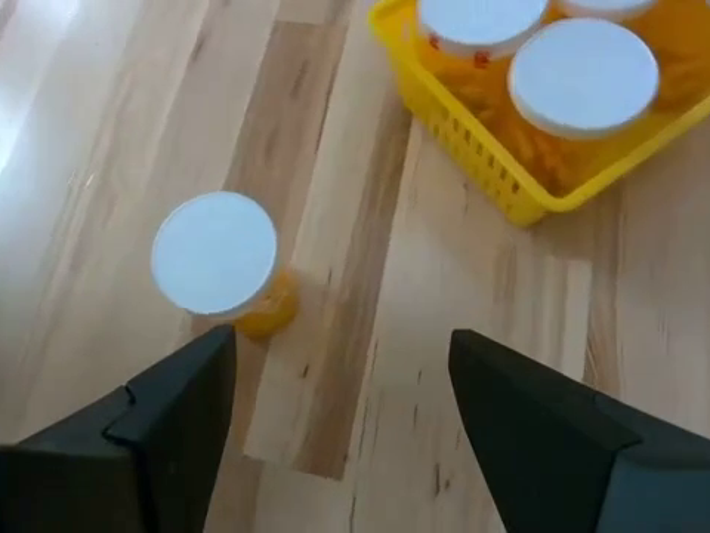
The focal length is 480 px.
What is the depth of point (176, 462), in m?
0.072
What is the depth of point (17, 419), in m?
0.223
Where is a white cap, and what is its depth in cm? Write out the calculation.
Position in the image: (216, 237)
Edge pixels: (189, 309), (240, 196)
Size in the image = sqrt((240 - 189)^2 + (309 - 196)^2) = 124 px
True size: about 4.3 cm
Distance from the camera = focal length * true size / size in the image = 480 * 4.3 / 124 = 16.6 cm
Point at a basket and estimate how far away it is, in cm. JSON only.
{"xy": [469, 138], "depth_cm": 19.4}
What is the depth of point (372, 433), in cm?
19.9
